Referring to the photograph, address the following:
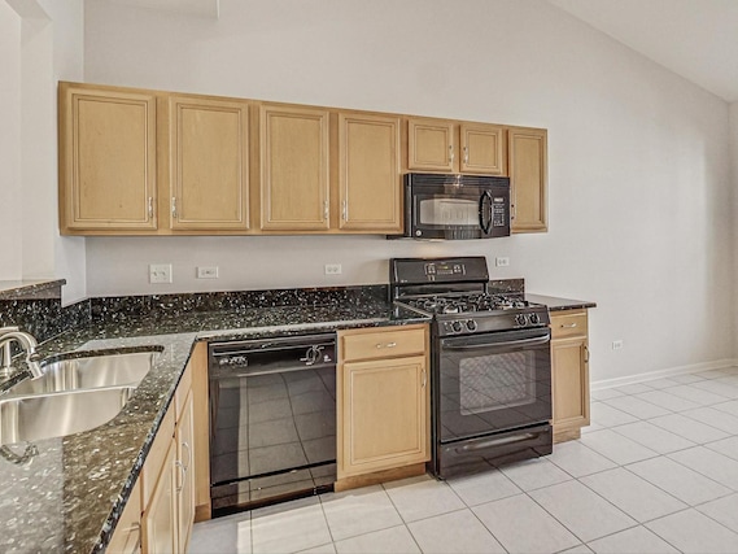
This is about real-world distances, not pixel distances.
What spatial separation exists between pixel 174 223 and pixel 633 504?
2894mm

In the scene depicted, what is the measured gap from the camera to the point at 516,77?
3.64m

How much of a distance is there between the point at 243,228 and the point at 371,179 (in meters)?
0.87

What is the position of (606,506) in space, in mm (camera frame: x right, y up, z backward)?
(1241, -1202, -2260)

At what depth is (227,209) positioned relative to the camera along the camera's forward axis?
246 centimetres

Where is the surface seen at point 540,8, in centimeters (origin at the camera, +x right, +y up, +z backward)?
(147, 232, -372)

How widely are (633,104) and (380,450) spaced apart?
399 cm

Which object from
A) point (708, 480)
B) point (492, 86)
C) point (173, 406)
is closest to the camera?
point (173, 406)

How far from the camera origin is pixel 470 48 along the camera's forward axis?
3.47 metres

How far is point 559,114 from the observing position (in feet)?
12.5

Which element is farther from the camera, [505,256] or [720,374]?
[720,374]

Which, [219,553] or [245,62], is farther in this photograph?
[245,62]

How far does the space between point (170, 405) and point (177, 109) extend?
66.9 inches

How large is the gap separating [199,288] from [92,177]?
34.1 inches

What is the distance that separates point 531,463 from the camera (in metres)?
2.73

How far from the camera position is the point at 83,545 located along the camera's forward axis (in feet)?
2.09

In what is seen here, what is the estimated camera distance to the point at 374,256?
316 cm

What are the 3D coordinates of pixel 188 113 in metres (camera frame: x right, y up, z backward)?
(-1.00, 0.90, -2.36)

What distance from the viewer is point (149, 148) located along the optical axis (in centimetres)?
231

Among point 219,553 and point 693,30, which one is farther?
point 693,30

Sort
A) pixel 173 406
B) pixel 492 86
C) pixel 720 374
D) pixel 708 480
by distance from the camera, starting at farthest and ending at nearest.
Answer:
pixel 720 374
pixel 492 86
pixel 708 480
pixel 173 406

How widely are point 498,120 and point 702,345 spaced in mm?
3356

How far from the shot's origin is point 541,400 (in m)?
2.74
